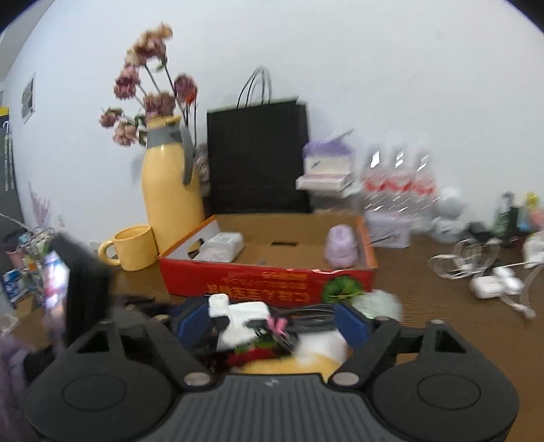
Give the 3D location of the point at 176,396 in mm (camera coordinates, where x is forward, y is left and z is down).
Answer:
(47, 22, 35)

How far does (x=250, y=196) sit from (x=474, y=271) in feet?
1.729

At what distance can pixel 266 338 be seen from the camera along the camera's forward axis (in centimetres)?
25.0

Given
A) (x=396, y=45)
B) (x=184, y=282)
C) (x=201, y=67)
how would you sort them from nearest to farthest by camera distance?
(x=184, y=282)
(x=396, y=45)
(x=201, y=67)

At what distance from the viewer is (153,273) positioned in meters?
0.481

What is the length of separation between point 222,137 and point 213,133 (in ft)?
0.101

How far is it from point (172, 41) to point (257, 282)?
810mm

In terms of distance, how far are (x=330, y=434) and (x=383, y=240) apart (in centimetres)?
53.6

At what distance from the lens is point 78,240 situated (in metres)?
1.216

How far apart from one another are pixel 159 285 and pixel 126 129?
425 mm

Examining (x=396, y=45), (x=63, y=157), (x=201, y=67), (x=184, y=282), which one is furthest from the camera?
(x=63, y=157)

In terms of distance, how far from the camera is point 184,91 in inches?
18.71

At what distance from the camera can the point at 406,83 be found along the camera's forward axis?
0.461 metres

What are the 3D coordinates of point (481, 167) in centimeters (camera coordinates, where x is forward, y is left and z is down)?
(46.8, -54.3, -19.9)

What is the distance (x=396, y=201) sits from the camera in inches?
21.82

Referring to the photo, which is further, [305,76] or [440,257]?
[305,76]

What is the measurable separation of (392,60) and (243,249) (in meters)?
0.594

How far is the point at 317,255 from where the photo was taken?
50.3 centimetres

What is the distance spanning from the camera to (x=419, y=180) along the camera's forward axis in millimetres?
519

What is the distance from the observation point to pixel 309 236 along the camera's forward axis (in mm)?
545

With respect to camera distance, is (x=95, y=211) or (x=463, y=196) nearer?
(x=463, y=196)

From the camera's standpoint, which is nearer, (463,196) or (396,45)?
(396,45)

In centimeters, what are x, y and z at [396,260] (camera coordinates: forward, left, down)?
(46.2, -24.5, 3.4)
